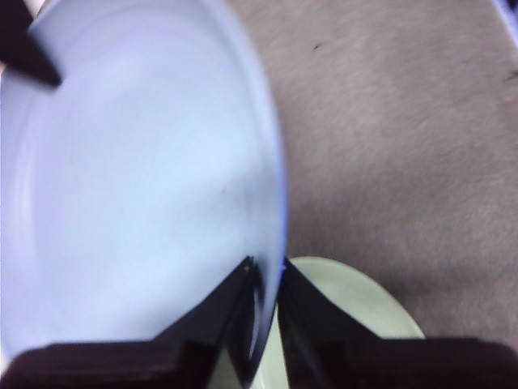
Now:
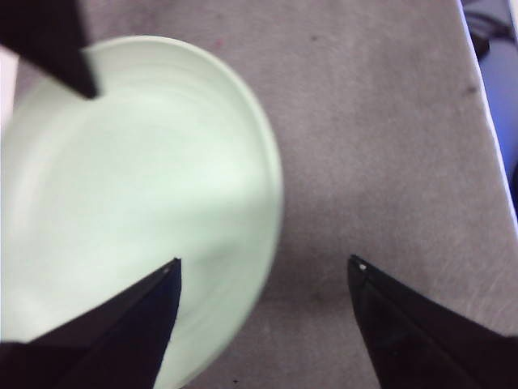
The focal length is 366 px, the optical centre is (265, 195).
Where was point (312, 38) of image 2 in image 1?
[315, 47]
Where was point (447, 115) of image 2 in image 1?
[491, 108]
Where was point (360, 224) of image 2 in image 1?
[409, 250]
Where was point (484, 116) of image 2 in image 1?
out of view
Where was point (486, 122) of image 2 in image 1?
out of view
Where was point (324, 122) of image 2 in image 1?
[345, 139]
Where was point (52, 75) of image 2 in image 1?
moved
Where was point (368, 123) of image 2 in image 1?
[396, 132]
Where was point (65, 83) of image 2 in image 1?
moved
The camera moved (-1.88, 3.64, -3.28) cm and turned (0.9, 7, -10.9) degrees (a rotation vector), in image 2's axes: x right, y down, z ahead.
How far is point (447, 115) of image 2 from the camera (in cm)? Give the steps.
Same point in image 1: (491, 108)
Lens distortion: small
Without the rotation = (491, 108) rotated by (-0.9, -7, 10.9) degrees = (444, 157)
Disparity in y = 157 − 115 = 42 px
Pixels from centre = 157 − 195 = -38 px
Depth = (focal length × move down − pixels from centre × move ahead) ÷ disparity = (366 × 3.64 − (-38) × (-3.28)) ÷ 42 = (1332.24 − 124.64) ÷ 42 = 1207.6 ÷ 42 = 28.8 cm
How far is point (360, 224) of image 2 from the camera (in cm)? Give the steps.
Same point in image 1: (409, 250)
Lens distortion: small
Without the rotation = (409, 250) rotated by (-0.9, -7, 10.9) degrees = (347, 275)
Disparity in y = 275 − 224 = 51 px
Pixels from centre = 275 − 195 = 80 px
Depth = (focal length × move down − pixels from centre × move ahead) ÷ disparity = (366 × 3.64 − 80 × (-3.28)) ÷ 51 = (1332.24 − (-262.4)) ÷ 51 = 1594.64 ÷ 51 = 31.3 cm
